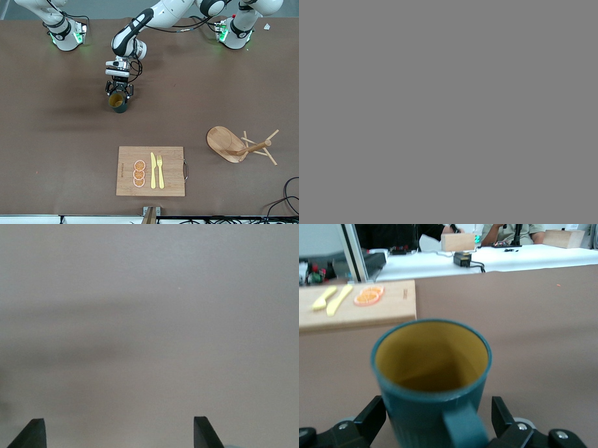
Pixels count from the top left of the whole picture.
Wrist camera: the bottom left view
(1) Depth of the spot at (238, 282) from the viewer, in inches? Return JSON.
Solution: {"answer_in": 21.3}
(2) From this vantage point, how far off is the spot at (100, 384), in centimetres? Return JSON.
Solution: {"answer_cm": 58.4}
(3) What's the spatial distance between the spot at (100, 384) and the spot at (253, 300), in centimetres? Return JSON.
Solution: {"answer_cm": 39.1}
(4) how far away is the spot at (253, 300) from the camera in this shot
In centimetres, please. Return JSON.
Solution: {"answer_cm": 55.2}
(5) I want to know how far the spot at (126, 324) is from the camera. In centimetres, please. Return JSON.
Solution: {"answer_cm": 55.1}
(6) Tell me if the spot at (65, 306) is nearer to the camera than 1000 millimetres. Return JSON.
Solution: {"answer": true}
